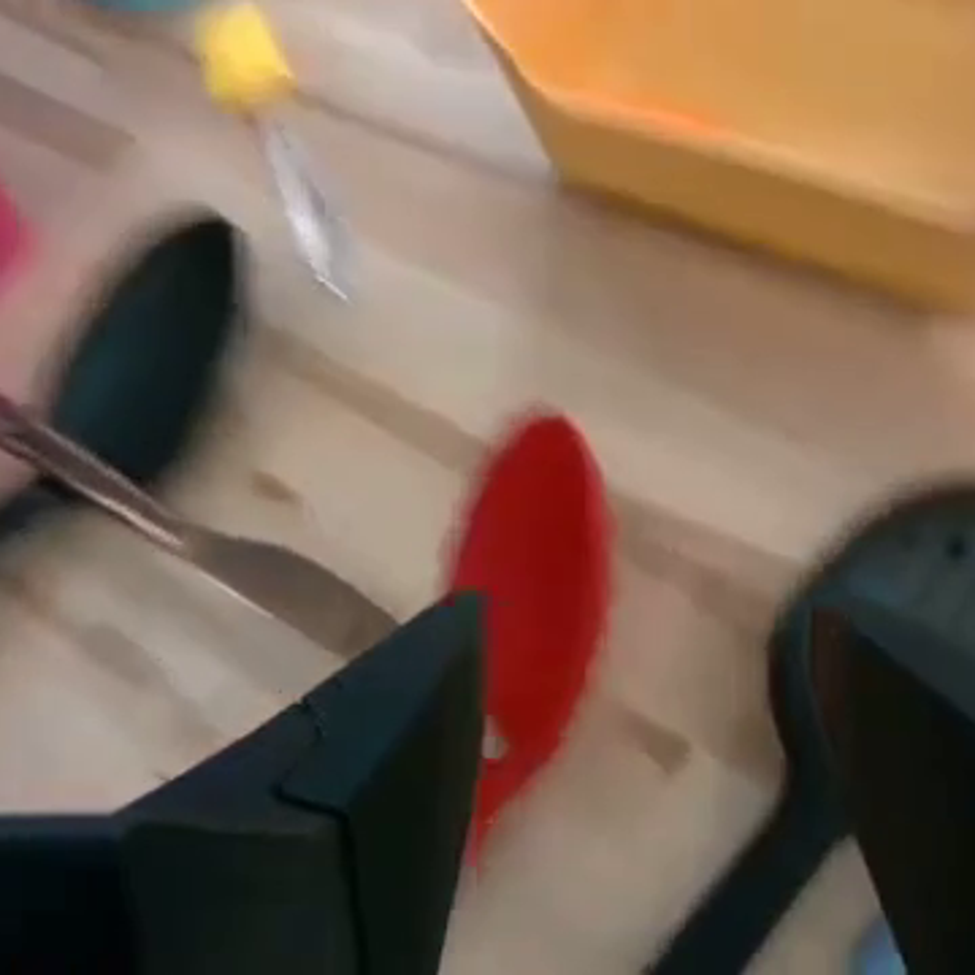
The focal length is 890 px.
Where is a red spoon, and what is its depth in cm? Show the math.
Position in the image: (534, 543)
Edges: (529, 418), (529, 781)
Span in the image = 781 - 418 = 363 px
Real span ~ 8.6 cm
Distance from the camera = focal length * real span / span in the image = 890 * 8.6 / 363 = 21.1 cm
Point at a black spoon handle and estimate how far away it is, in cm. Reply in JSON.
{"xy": [732, 922], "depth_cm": 19.9}
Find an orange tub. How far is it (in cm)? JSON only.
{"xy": [914, 139], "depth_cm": 28.9}
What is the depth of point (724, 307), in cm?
28.0
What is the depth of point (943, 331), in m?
0.262
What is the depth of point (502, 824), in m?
0.226
